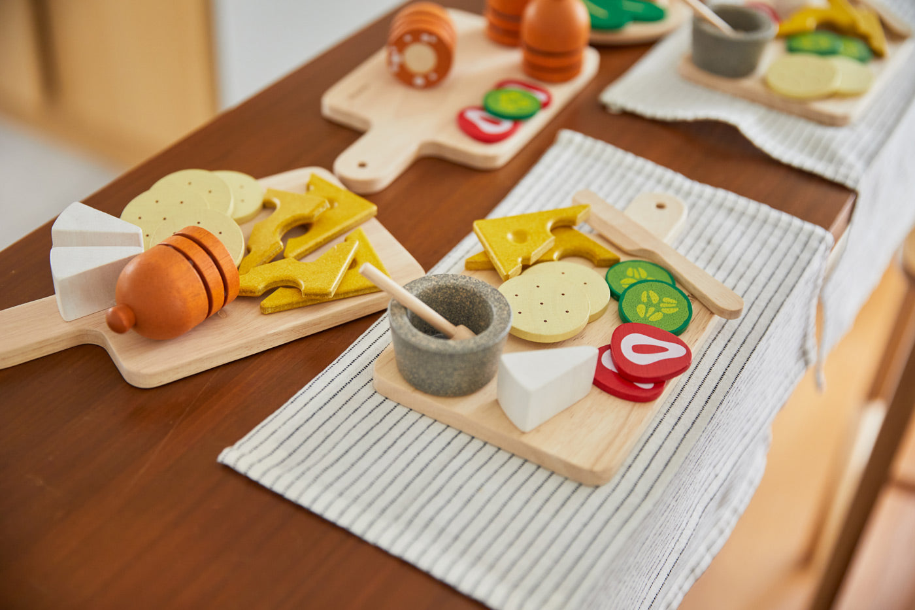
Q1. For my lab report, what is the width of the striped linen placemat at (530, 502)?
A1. 25.6 cm

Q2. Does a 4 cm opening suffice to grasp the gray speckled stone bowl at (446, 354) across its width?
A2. no

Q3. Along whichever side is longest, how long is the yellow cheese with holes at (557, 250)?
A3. 8.4 cm

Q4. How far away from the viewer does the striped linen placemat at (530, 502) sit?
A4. 57.5 cm

